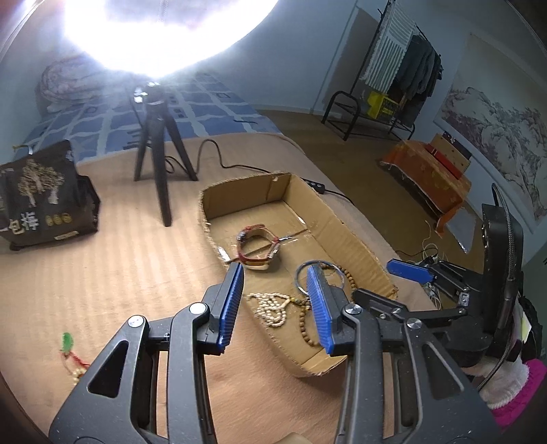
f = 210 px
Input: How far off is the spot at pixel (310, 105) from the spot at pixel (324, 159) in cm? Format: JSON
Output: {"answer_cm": 93.2}
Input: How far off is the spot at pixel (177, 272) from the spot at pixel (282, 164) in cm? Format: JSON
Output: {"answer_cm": 33.9}
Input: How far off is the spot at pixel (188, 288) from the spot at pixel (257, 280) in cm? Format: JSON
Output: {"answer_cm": 8.9}
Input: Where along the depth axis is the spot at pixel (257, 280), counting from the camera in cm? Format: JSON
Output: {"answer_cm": 26.0}
